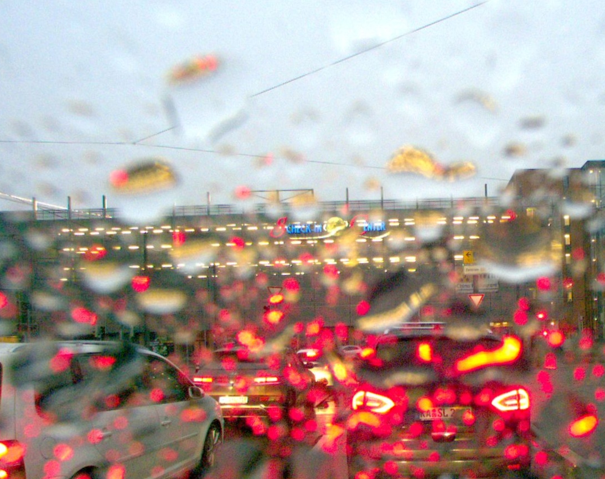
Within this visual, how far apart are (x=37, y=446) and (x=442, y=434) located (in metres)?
3.01

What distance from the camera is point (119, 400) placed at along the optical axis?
504 centimetres

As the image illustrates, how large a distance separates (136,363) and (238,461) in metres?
5.04

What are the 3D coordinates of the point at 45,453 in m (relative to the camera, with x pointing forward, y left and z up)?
(3.99, 1.72, -1.47)

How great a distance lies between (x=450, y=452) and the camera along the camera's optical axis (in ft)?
14.2

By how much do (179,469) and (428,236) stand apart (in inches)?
886

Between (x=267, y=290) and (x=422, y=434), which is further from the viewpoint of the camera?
(x=267, y=290)

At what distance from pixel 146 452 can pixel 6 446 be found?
151 centimetres

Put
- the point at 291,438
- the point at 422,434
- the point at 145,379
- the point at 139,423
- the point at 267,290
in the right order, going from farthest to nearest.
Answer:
the point at 267,290, the point at 291,438, the point at 145,379, the point at 139,423, the point at 422,434

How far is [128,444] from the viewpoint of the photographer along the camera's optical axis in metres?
4.90

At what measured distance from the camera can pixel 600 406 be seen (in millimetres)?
10019

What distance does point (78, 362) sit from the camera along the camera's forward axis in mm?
4592

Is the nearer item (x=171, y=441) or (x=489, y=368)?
(x=489, y=368)

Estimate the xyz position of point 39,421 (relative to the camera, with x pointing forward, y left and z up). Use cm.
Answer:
(401, 174, -124)

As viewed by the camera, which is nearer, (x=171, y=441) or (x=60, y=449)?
(x=60, y=449)

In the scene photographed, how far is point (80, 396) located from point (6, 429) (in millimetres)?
489

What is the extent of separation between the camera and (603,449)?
657 centimetres

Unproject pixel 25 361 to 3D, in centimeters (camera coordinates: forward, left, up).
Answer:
(417, 185, -87)

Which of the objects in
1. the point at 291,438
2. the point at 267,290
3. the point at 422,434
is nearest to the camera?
the point at 422,434

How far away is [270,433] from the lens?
9.80m

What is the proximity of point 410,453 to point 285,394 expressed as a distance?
232 inches

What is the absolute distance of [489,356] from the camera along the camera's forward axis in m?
4.53

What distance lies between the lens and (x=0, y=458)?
12.5ft
